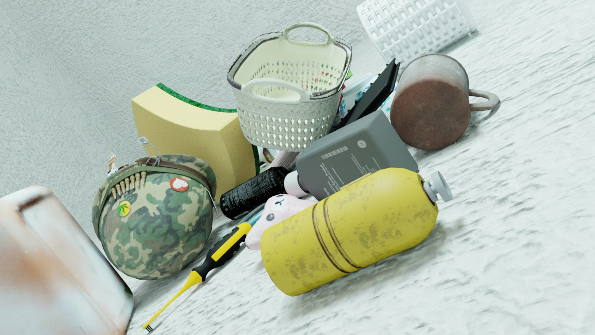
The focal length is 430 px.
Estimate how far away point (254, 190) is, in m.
0.713
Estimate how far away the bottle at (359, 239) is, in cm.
37.2
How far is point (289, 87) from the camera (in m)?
0.654
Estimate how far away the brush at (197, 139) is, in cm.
83.9
